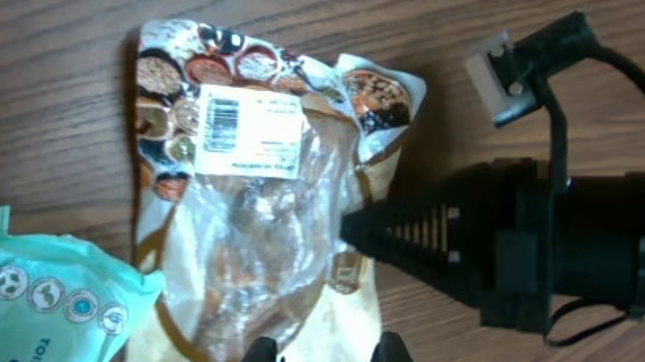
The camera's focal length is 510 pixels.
(1) Tell me how far into the scene the point at column 603, row 0 sits, measured from the camera.
Solution: It's roughly 37.9 cm from the lens.
(2) Work out whether the point at column 137, row 181 or the point at column 608, row 166 is the more distant one.
Solution: The point at column 608, row 166 sits farther back.
(3) I want the one farther from the camera, the point at column 583, row 270 or the point at column 295, row 323.
Solution: It's the point at column 295, row 323.
(4) Straight-line distance, the point at column 137, row 181 to the point at column 233, row 157?
Solution: Estimated: 4.8 cm.
(5) Depth of the point at column 36, row 315 from the viewer?
Solution: Approximately 19.2 cm.
(6) Depth estimate for the point at column 233, row 157, please.
Solution: Around 23.6 cm.
(7) Could you tell me how far apart the point at column 608, row 166 and the point at column 583, row 270 really are?
Solution: Looks like 21.1 cm.
(8) Tell me how far it is between the point at column 295, row 323 and the point at column 36, row 315.
Solution: ~12.4 cm
